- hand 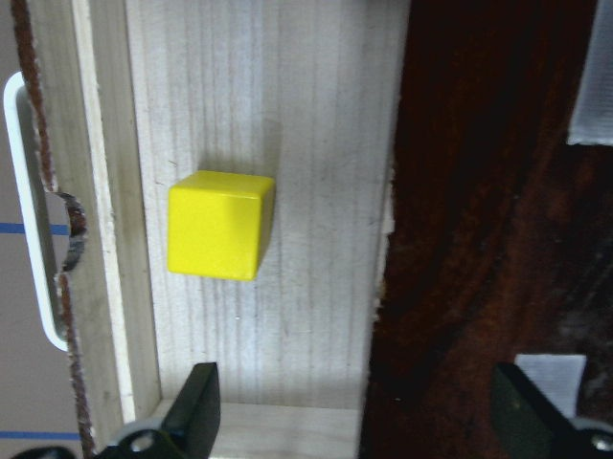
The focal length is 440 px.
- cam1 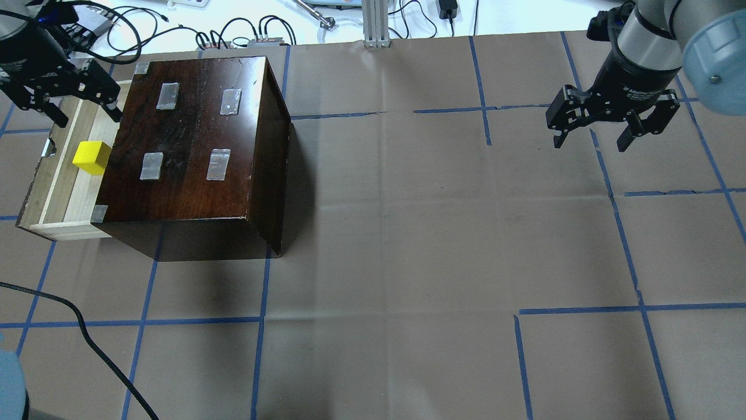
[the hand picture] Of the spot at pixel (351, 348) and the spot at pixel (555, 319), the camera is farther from the spot at pixel (351, 348).
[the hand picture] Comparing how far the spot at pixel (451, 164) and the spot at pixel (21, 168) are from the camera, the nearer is the spot at pixel (451, 164).
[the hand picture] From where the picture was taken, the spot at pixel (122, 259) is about 26 cm away.
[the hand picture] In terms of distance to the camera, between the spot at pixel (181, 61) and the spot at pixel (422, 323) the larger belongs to the spot at pixel (181, 61).
